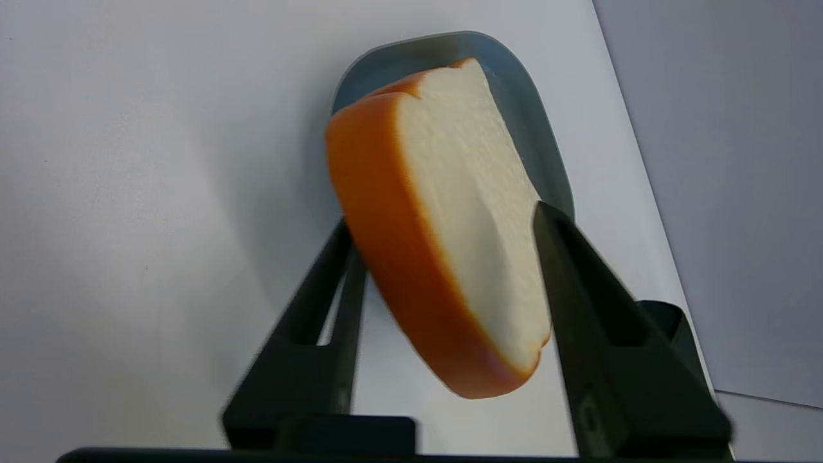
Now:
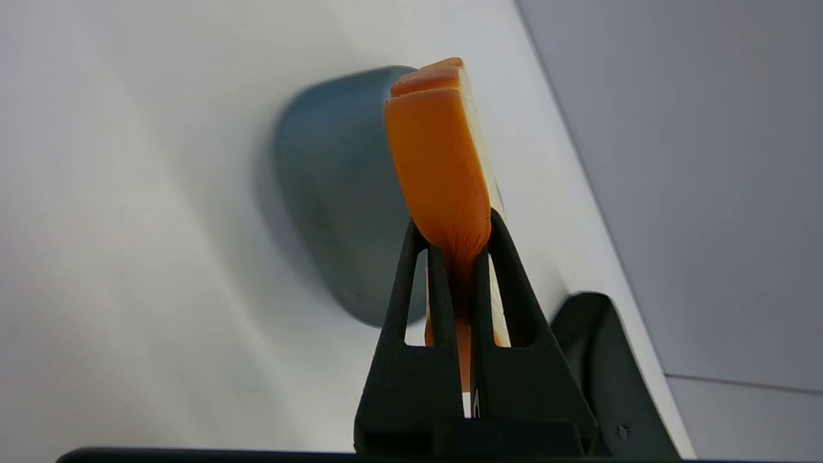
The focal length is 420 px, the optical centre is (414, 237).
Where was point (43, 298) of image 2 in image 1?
[61, 295]
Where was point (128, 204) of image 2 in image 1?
[165, 182]
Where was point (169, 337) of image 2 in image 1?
[210, 346]
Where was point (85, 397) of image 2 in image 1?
[110, 421]
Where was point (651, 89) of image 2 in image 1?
[739, 78]
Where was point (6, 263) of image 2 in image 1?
[16, 251]
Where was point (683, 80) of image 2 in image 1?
[781, 68]
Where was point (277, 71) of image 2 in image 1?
[335, 32]
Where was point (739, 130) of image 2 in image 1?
out of view
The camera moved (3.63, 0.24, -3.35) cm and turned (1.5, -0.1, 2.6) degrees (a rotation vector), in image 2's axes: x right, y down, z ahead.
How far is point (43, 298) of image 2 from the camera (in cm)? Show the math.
Same point in image 1: (61, 295)
Lens distortion: small
Corrected for the turn = (61, 295) rotated by (-1.5, 0.1, -2.6) degrees = (64, 322)
Parallax in y = 322 − 298 = 24 px
Pixels from centre = 322 − 237 = 85 px
Depth = (focal length × move down − pixels from centre × move ahead) / parallax = (420 × 0.24 − 85 × (-3.35)) / 24 = (100.8 − (-284.75)) / 24 = 385.55 / 24 = 16.1 cm
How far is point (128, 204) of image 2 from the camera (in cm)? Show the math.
Same point in image 1: (165, 182)
Lens distortion: small
Corrected for the turn = (165, 182) rotated by (-1.5, 0.1, -2.6) degrees = (165, 204)
Parallax in x = 165 − 128 = 37 px
Pixels from centre = 165 − 414 = -249 px
Depth = (focal length × move right − pixels from centre × move ahead) / parallax = (420 × 3.63 − (-249) × (-3.35)) / 37 = (1524.6 − 834.15) / 37 = 690.45 / 37 = 18.7 cm
